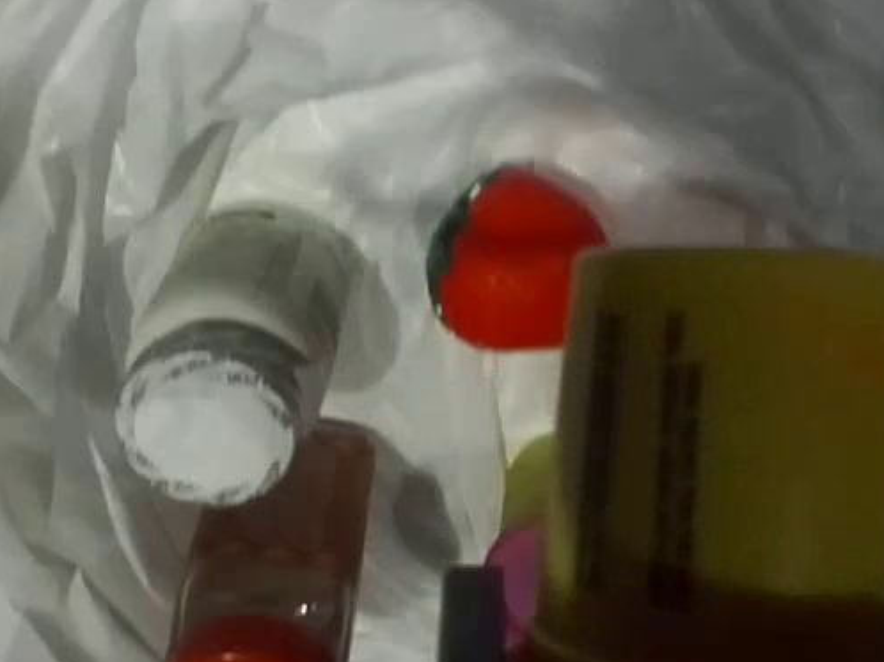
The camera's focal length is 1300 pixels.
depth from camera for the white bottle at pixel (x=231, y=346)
27.6 cm

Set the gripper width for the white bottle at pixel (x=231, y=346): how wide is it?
4.5 cm

